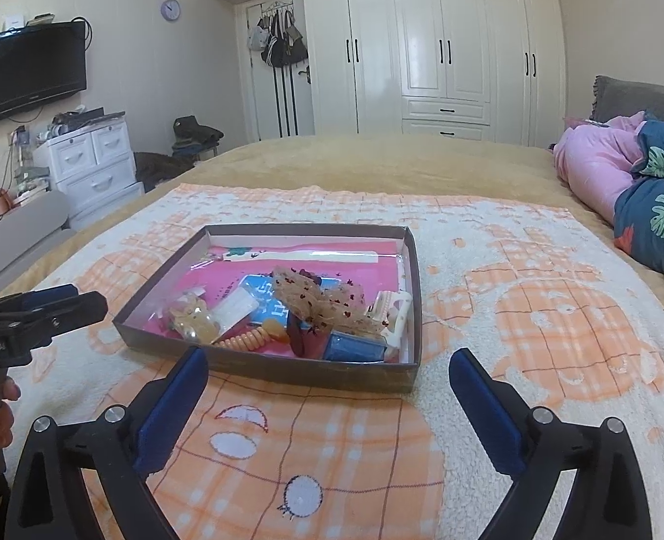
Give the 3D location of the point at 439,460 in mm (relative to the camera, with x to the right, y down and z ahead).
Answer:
(73, 128, 164)

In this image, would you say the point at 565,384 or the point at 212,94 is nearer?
the point at 565,384

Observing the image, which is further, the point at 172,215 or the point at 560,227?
the point at 172,215

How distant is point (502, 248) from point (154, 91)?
2.518 metres

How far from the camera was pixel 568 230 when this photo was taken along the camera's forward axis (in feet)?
1.452

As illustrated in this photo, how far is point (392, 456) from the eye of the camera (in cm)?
17.4

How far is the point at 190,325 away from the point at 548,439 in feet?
0.868

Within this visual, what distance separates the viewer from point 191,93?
7.074 feet

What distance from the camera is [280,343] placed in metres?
0.274

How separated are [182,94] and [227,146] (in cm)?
87.5

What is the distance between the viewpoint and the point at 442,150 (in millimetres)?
1088

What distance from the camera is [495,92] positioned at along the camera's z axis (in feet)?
6.474

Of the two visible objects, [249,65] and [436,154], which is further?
[249,65]

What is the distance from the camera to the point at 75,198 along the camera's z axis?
1054mm

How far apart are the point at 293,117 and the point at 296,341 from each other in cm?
327.7

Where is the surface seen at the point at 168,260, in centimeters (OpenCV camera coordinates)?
(-21.5, -1.2, 35.7)

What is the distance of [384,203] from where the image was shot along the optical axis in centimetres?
55.6

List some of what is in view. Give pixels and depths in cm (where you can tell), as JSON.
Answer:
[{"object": "lace bow", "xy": [326, 301]}, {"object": "white wardrobe", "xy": [429, 43], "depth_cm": 190.7}, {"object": "orange coil tie", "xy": [245, 340]}, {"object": "wall TV", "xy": [30, 72]}, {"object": "blanket", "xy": [552, 318], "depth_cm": 26.3}]
